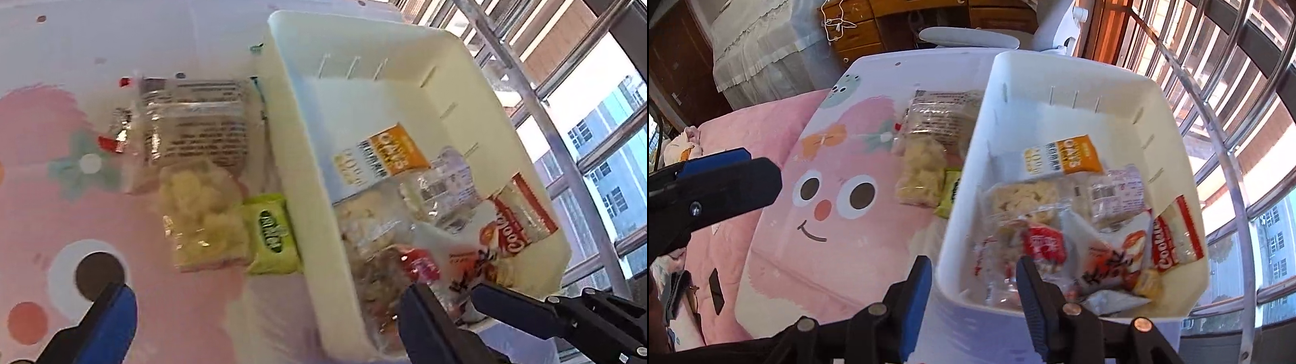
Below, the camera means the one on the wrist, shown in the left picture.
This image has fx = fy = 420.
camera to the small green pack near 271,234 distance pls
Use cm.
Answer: 33.6 centimetres
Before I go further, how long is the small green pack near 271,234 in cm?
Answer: 7.0 centimetres
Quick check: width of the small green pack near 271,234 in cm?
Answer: 3.6 centimetres
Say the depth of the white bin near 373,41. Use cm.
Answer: 43.1 centimetres
